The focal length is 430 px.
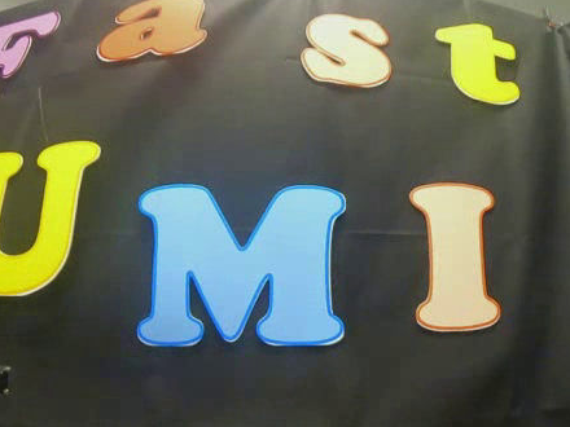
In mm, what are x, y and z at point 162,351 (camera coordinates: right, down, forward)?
(-205, 243, 623)

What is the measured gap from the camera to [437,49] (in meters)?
0.859

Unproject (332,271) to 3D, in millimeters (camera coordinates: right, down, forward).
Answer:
(78, 107, 675)

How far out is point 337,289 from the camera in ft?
2.188

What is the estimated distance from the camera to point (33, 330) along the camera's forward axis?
611 mm

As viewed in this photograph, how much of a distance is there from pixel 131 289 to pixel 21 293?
219 mm

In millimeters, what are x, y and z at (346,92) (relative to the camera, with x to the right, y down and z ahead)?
(112, -277, 788)

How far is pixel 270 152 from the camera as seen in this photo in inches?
28.86

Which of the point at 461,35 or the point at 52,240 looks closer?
the point at 52,240

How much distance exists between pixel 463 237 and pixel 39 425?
2.868 ft

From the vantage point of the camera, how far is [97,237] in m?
0.672

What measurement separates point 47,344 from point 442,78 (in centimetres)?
97.4

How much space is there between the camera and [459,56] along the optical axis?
2.836 feet

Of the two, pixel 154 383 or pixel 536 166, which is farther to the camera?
pixel 536 166

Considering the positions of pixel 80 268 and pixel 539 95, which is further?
pixel 539 95

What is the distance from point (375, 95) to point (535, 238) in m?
0.456

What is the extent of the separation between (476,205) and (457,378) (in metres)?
0.372

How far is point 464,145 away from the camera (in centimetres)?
77.7

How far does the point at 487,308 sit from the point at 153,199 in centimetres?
63.2

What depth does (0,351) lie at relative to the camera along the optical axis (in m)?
0.586

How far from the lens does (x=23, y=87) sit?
2.342 ft
